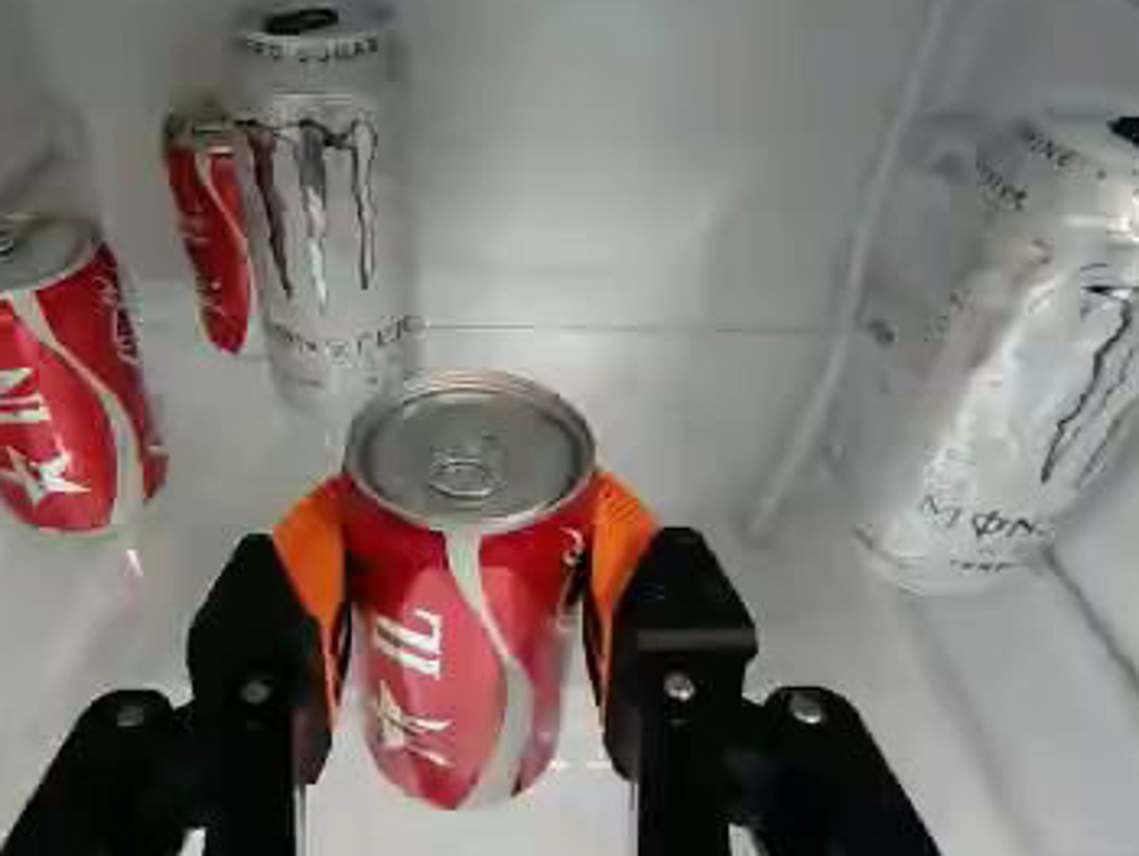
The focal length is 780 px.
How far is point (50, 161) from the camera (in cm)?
31.5
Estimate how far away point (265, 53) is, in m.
0.231
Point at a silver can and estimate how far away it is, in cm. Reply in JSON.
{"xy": [1121, 226], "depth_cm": 17.6}
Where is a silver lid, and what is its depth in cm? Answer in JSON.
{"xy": [463, 454], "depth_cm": 16.5}
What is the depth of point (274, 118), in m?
0.238
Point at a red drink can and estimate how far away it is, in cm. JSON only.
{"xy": [193, 131], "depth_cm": 28.8}
